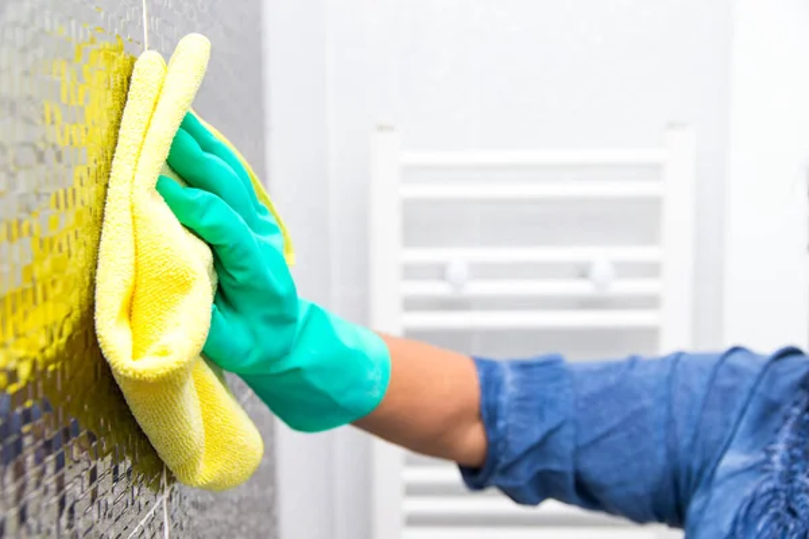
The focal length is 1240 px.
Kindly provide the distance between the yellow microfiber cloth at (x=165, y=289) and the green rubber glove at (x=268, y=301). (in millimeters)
137

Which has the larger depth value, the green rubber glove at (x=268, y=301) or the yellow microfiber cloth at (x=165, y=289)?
green rubber glove

